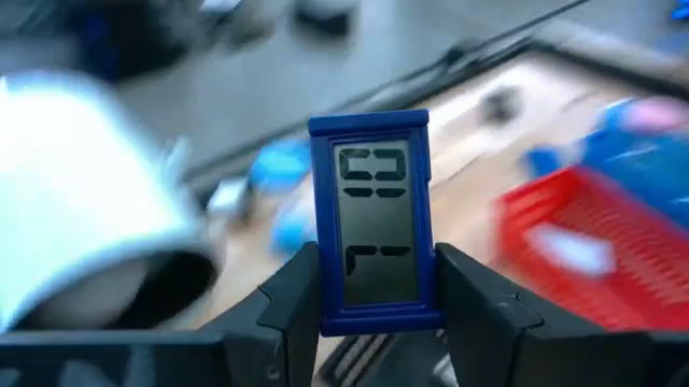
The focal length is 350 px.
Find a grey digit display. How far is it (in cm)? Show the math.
Pixel: (371, 162)
Edge pixels: (371, 143), (381, 303)
Size in the image = √((381 − 371)² + (303 − 143)²) = 160 px
True size ≈ 4.4 cm
Depth = focal length × true size ÷ size in the image = 350 × 4.4 ÷ 160 = 9.6 cm
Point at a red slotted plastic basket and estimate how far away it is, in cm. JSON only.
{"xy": [635, 299], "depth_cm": 29.4}
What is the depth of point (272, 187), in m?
0.261
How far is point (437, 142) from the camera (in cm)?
46.3
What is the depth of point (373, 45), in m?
2.802
